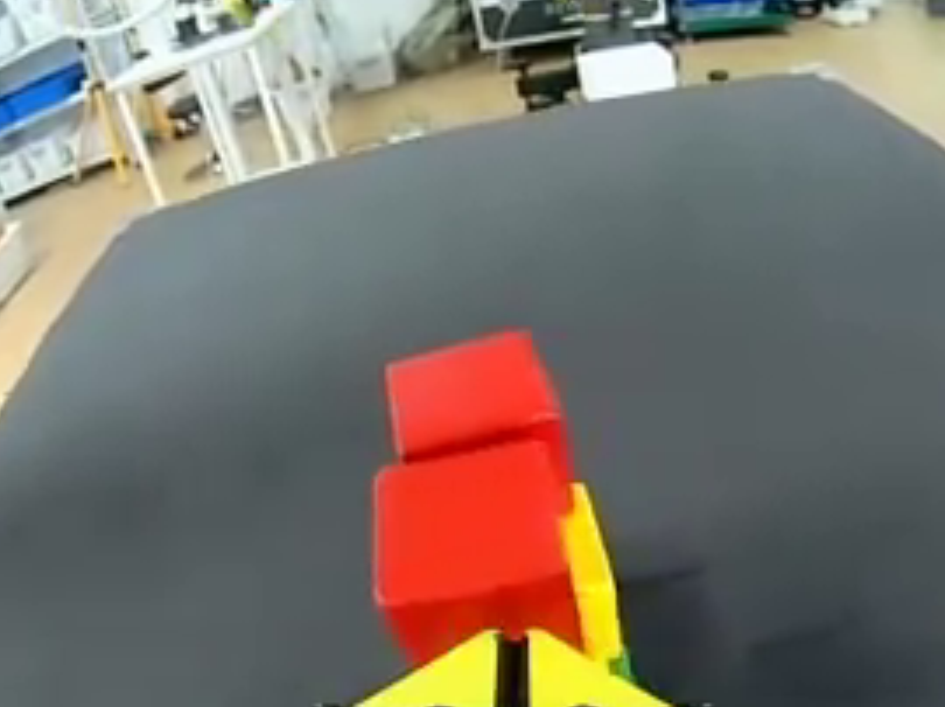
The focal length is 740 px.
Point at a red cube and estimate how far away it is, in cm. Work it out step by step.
Pixel: (467, 554)
Opposite edges: (374, 574), (560, 539)
Size in the image = √((560 − 374)² + (574 − 539)²) = 189 px
Physical size ≈ 2.9 cm
Depth = focal length × physical size / size in the image = 740 × 2.9 / 189 = 11.4 cm
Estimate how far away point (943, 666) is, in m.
0.187
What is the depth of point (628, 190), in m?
0.474
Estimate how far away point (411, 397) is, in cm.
14.5
